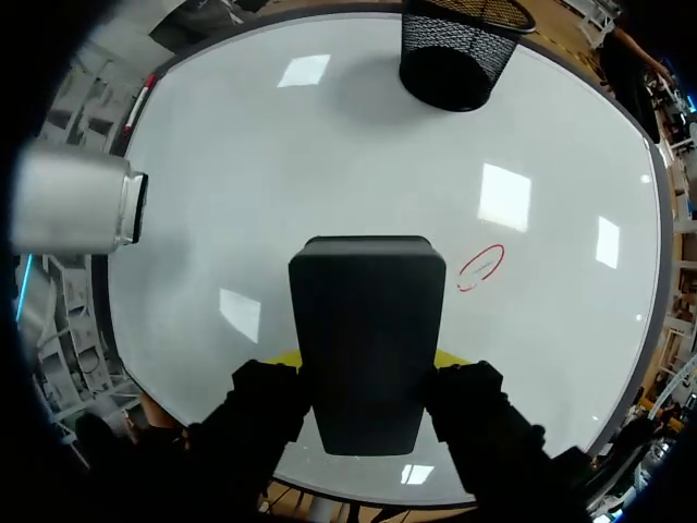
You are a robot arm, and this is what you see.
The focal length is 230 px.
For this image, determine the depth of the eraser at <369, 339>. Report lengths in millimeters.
73
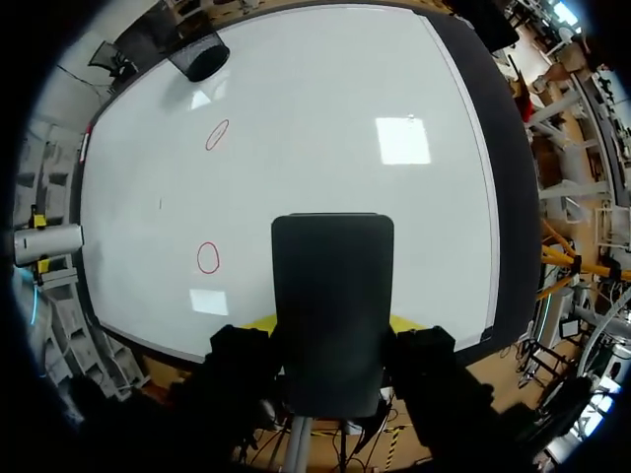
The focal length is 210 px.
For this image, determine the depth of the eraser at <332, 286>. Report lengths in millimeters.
81
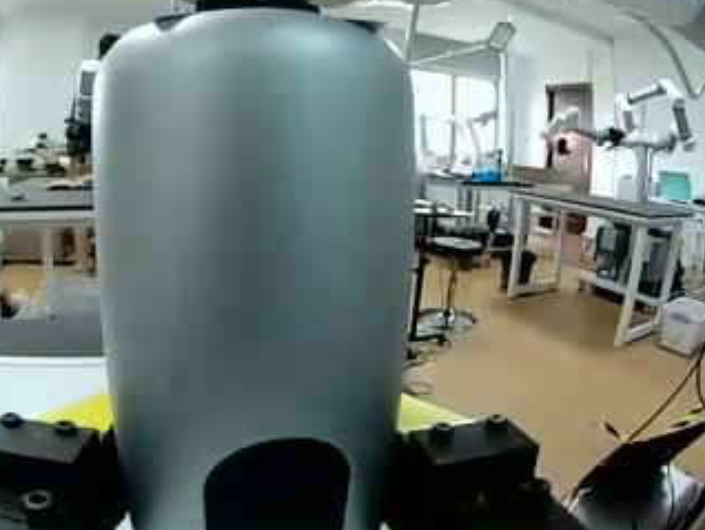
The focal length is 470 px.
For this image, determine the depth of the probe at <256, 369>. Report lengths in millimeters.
68
